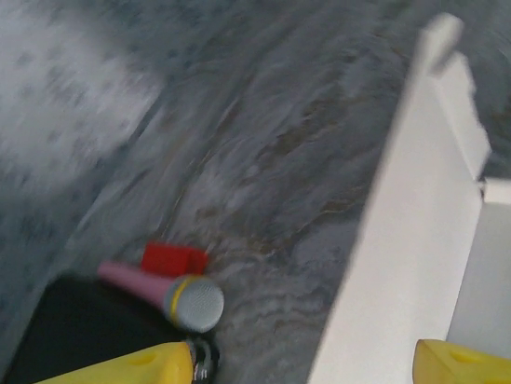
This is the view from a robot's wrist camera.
Q: How far do the fingertips need to slide left or right to match up with the pink-handled microphone near (190, 300)?
[a] 0.097 metres left [b] 0.097 metres right
A: a
Q: Would you say the plain white thin-cardboard paper box near (463, 260) is less than 0.45 metres from the gripper's fingertips?
[a] Yes [b] No
A: a
Q: Tell me the distance from the camera to the pink-handled microphone near (190, 300).
[a] 1.221 metres [b] 0.327 metres [c] 0.632 metres [d] 2.358 metres
A: b
Q: Side offset from my fingertips to the small red block near (165, 260)?
[a] 0.137 metres right [b] 0.137 metres left
A: b
Q: How far away along the pointing direction is the small red block near (165, 260) from the gripper fingertips?
[a] 0.251 metres [b] 0.123 metres
A: a
